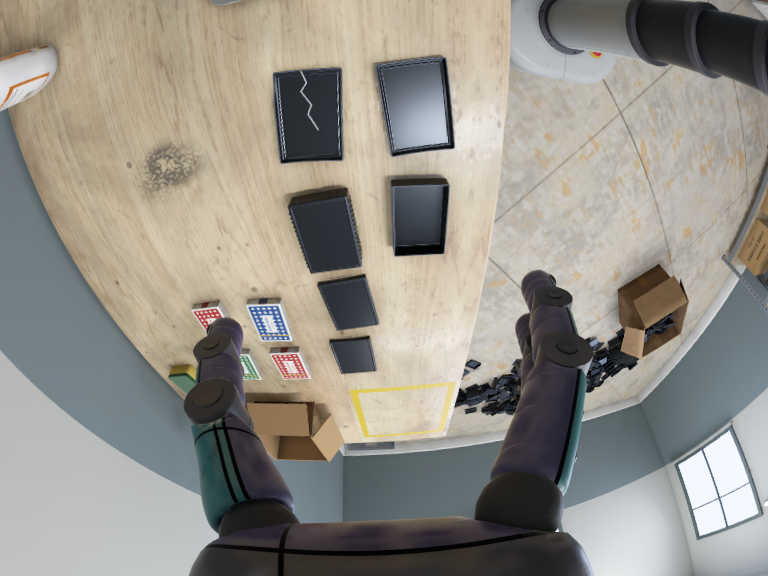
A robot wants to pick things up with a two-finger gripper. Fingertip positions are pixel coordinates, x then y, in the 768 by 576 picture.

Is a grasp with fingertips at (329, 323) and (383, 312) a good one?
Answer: Yes

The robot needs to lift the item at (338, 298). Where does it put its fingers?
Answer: [[321, 308], [380, 298]]

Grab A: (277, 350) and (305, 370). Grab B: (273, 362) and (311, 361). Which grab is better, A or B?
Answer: B

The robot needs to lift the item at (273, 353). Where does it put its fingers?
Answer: [[261, 347], [310, 350]]

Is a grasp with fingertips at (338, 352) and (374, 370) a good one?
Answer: No

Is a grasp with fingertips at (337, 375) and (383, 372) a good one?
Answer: No

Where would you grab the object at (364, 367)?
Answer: [[330, 357], [380, 353]]

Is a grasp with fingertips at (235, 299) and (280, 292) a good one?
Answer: No

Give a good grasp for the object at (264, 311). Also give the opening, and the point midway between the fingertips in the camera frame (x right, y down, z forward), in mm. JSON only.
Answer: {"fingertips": [[244, 305], [297, 325]], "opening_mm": 90, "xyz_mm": [-177, 43, 475]}

